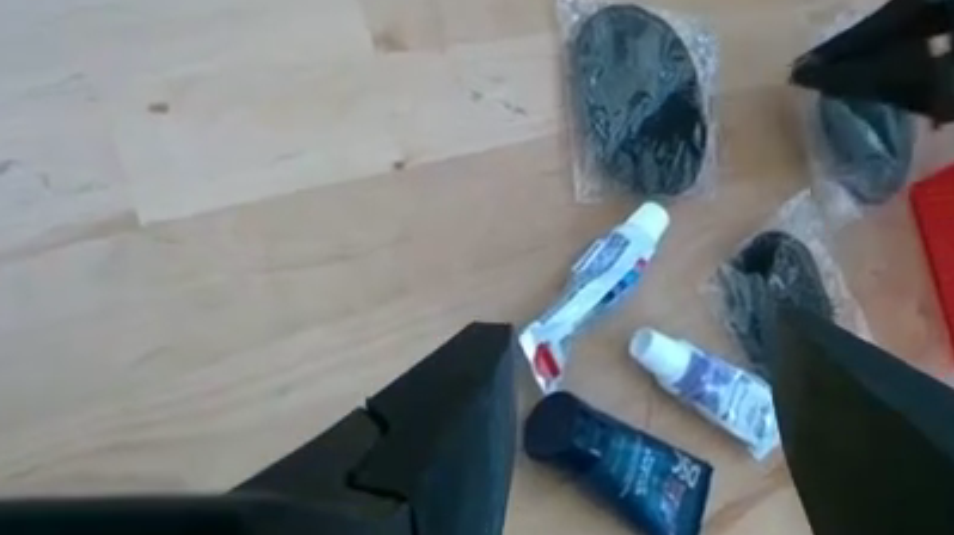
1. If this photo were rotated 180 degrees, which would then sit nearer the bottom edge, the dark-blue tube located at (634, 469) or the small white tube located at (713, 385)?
the small white tube
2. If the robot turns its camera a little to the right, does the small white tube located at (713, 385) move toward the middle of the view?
yes
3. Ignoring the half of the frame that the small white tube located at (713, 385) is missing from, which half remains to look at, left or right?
right
